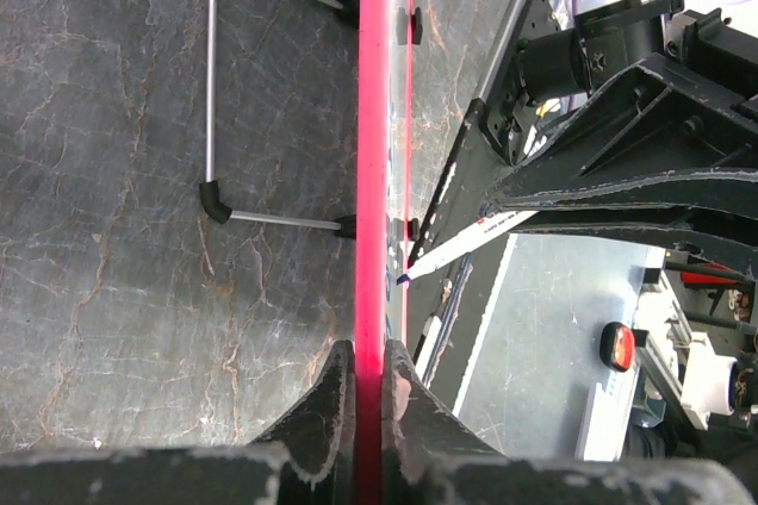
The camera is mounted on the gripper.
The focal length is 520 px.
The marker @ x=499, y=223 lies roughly eleven centimetres from the fingertips.
